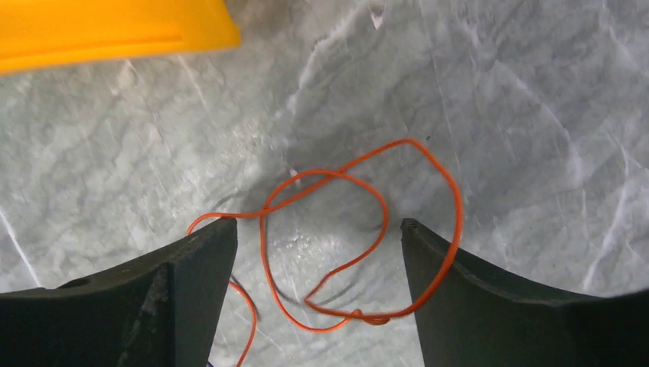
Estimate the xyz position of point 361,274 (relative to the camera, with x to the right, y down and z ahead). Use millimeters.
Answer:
(15, 46, 163)

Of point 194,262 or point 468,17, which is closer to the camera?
point 194,262

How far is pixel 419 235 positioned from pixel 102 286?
93 millimetres

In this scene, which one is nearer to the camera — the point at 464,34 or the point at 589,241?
the point at 464,34

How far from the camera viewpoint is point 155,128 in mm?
147

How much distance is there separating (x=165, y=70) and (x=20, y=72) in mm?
66

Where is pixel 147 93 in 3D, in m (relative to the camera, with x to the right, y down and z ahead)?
(-0.079, -0.038, 0.142)

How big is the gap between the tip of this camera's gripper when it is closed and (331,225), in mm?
9

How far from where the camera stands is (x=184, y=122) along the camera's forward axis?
145 mm

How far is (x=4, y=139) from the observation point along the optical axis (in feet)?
0.507

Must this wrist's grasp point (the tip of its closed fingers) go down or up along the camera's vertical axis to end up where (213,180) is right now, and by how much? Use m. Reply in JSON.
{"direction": "up", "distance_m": 0.020}

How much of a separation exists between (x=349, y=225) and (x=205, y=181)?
7.0 cm

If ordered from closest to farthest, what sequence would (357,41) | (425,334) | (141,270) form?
1. (141,270)
2. (425,334)
3. (357,41)

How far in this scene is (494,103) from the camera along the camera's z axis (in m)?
0.133

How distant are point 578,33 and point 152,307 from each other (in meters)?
0.166

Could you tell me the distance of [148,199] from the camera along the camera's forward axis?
15.9 centimetres

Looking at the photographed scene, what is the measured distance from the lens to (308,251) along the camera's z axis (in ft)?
0.529

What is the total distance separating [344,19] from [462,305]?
107 mm

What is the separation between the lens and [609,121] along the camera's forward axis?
13.2cm

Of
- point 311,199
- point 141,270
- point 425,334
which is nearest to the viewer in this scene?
point 141,270

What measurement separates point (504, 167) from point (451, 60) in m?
0.051

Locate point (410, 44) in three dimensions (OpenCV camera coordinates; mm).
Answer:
(31, -53, 129)

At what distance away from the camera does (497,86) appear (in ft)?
0.430

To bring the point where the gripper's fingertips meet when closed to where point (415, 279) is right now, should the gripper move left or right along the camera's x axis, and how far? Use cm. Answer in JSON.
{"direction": "right", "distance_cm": 3.7}

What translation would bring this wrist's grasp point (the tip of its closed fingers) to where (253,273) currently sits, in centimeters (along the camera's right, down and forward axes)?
(-3.3, 2.7, 1.8)

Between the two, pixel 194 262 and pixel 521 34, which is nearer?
pixel 194 262

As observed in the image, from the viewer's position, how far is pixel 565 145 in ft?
0.447
